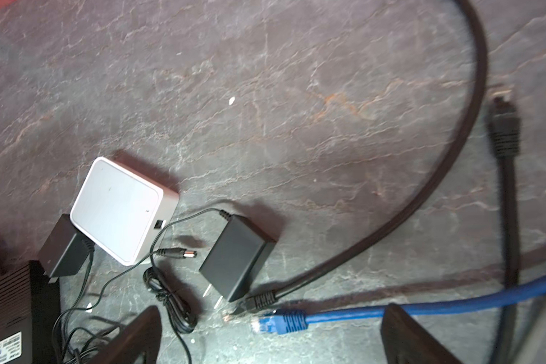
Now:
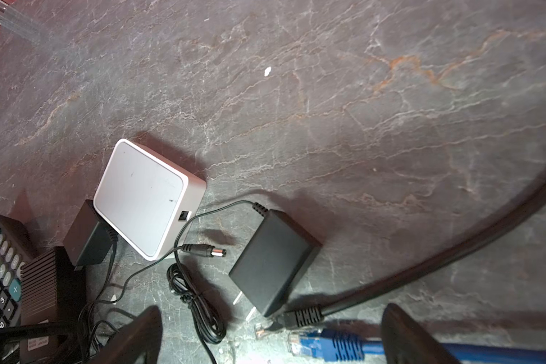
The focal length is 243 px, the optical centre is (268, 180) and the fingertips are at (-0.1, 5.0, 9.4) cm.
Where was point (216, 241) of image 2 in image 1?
[188, 245]
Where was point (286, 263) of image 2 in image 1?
[246, 259]
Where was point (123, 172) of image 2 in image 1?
[101, 187]
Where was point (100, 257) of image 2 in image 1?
[75, 268]
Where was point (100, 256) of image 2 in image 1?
[76, 267]
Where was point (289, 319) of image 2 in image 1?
[249, 303]
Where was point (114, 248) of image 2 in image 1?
[90, 258]
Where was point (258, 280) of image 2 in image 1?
[223, 274]
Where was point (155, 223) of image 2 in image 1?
[132, 232]
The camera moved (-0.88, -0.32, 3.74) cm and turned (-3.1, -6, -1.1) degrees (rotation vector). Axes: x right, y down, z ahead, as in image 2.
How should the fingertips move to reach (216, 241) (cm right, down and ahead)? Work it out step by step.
Match in image 1: (188, 245)
Lens distortion: small
Without the rotation = (188, 245) rotated by (3.1, 6, 1.1) degrees = (215, 228)
Shift in y = 228 − 241 = -13 px
Pixels from centre = 228 − 180 = 48 px
Depth = (focal length × move down − pixels from centre × move ahead) ÷ shift = (243 × (-0.32) − 48 × 3.74) ÷ (-13) = (-77.76 − 179.52) ÷ (-13) = -257.28 ÷ (-13) = 19.8 cm
Right of the camera ≈ -4.3 cm
Down from the camera ≈ 4.6 cm
Offset = (right, down, depth) − fingertips = (-4.3, 4.6, 19.8) − (-0.1, 5.0, 9.4) = (-4.2, -0.4, 10.4) cm
Would the fingertips close on that exact spot? no
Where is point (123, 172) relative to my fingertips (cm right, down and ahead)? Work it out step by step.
Match in image 1: (101, 187)
Lens distortion: small
Without the rotation = (101, 187) rotated by (3.1, 6, 1.1) degrees = (136, 171)
Shift in x = 136 − 123 = 13 px
Pixels from centre = 136 − 268 = -132 px
Depth = (focal length × move right − pixels from centre × move ahead) ÷ shift = (243 × (-0.88) − (-132) × 3.74) ÷ 13 = (-213.84 − (-493.68)) ÷ 13 = 279.84 ÷ 13 = 21.5 cm
Right of the camera = (x − centre x) × depth ÷ focal length = (123 − 268) × 21.5 ÷ 243 = -12.8 cm
Down from the camera = (y − centre y) × depth ÷ focal length = (172 − 180) × 21.5 ÷ 243 = -0.7 cm
Offset = (right, down, depth) − fingertips = (-12.8, -0.7, 21.5) − (-0.1, 5.0, 9.4) = (-12.7, -5.7, 12.1) cm
Would the fingertips close on that exact spot? no
